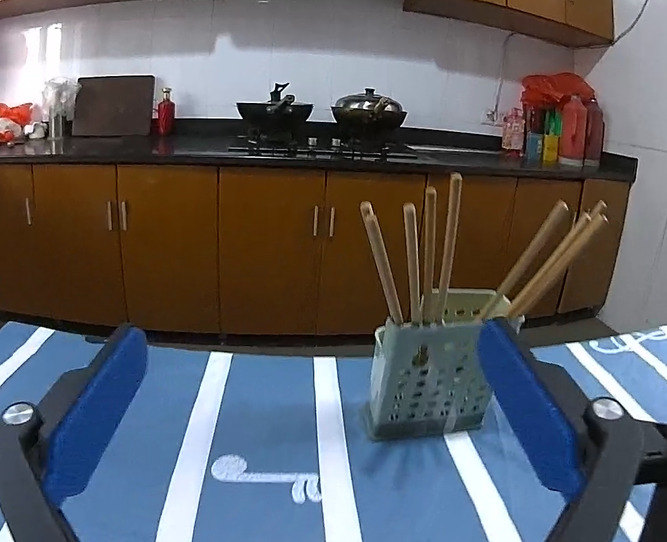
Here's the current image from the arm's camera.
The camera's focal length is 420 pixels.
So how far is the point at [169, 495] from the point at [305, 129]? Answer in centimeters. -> I get 165.2 cm.
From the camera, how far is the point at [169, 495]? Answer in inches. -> Depth: 11.8 in.
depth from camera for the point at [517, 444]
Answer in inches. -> Around 15.2 in.
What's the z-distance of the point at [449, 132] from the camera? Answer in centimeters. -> 197.8 cm, roughly.
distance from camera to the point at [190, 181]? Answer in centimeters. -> Around 134.4 cm.
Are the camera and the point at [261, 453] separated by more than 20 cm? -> Yes.
